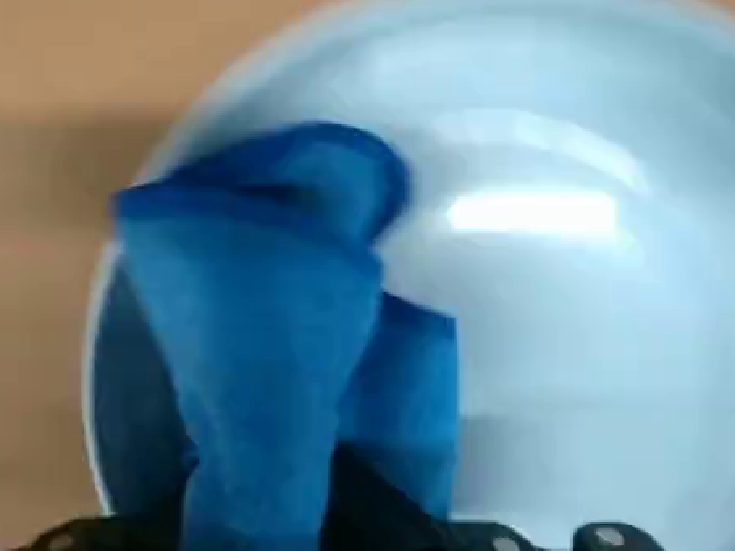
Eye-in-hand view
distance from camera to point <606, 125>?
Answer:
It's 0.155m away.
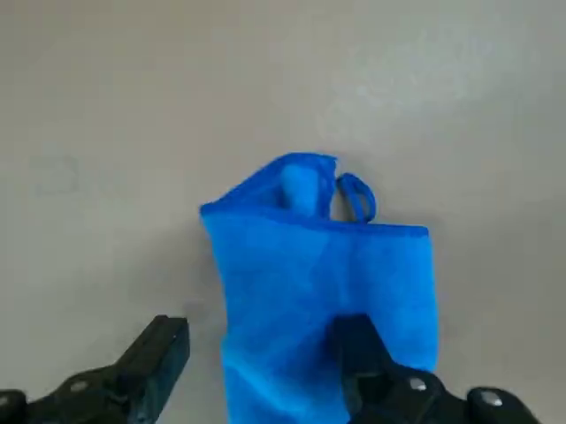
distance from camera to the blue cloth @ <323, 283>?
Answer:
It's 0.143m away.
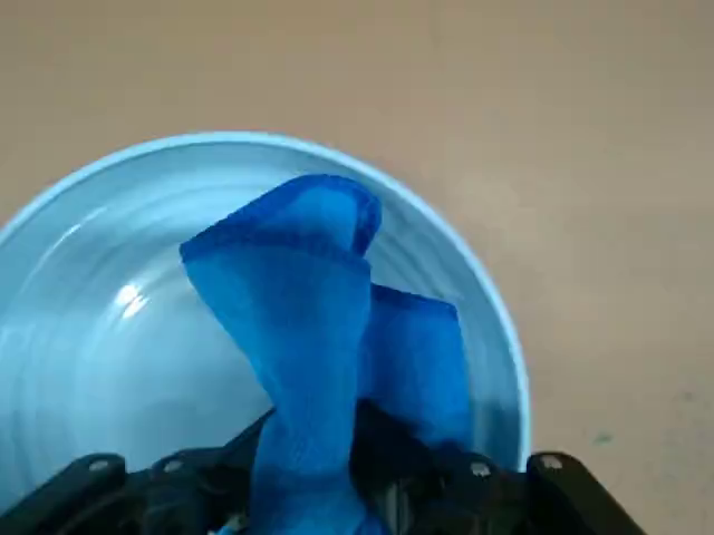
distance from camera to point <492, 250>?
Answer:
It's 0.169m away.
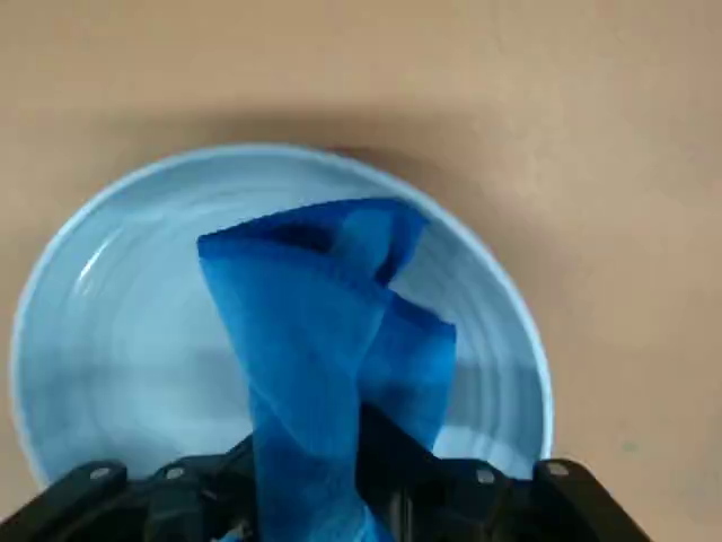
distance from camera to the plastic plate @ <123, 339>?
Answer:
It's 0.176m away.
